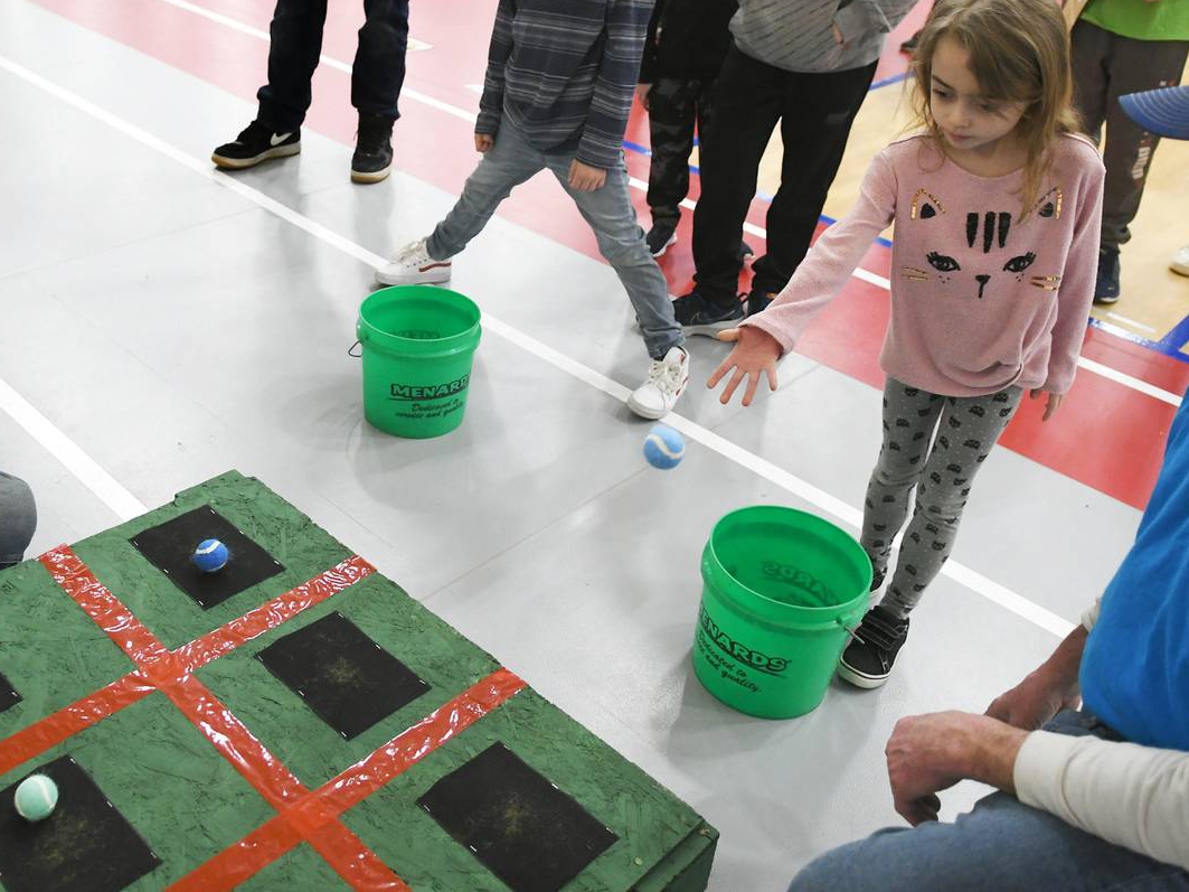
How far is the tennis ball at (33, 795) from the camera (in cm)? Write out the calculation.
Edges: (36, 773), (36, 822)
True span ~ 8.1 cm
Span in the image = 822 - 773 = 49 px
Focal length ~ 1140 px
Depth = focal length * true span / span in the image = 1140 * 8.1 / 49 = 188.4 cm
